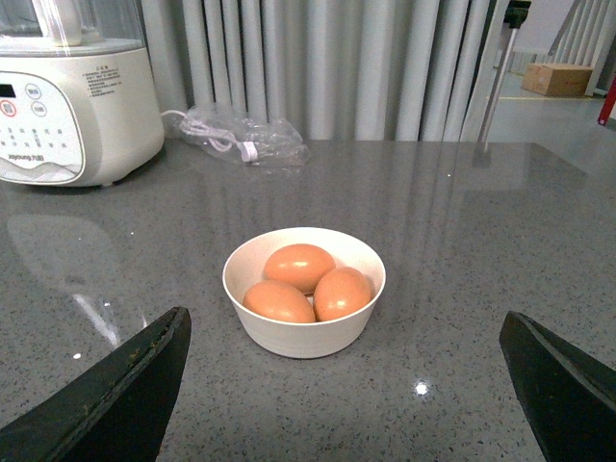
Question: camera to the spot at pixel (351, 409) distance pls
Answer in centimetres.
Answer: 23.5

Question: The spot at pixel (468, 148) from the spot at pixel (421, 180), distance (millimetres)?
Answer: 186

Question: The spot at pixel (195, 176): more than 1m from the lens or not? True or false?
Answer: false

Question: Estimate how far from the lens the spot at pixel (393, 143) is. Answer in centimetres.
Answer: 69.9

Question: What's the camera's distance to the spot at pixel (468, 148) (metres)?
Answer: 0.675

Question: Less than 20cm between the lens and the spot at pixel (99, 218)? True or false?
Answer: false

